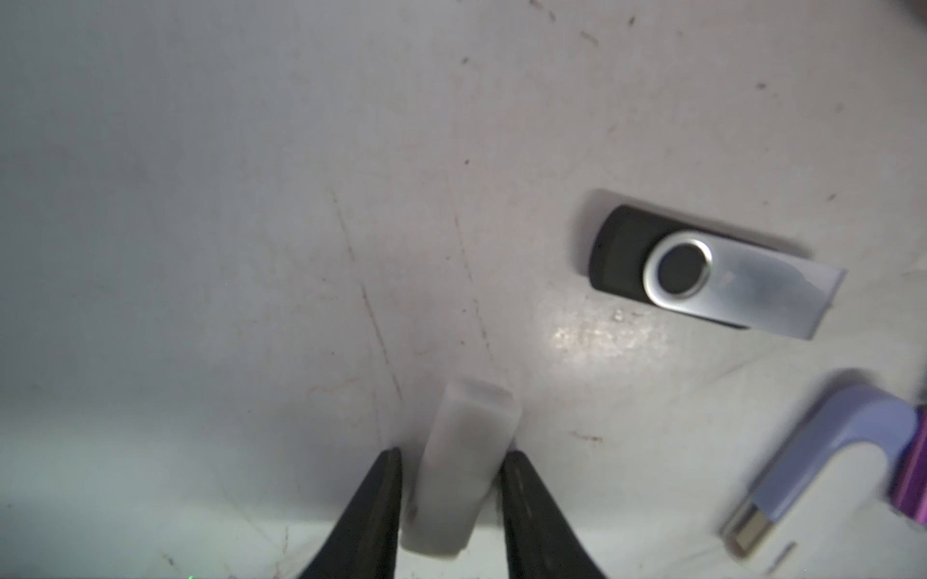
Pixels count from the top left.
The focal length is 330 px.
How far does the black-and-silver swivel drive @ (702, 268) extend at its longest, in mm? ~54 mm
Find the depth of the black-and-silver swivel drive @ (702, 268). Give it in mm. ~71 mm
what depth is the small white flash drive @ (471, 451) at
Give it in mm. ~90 mm
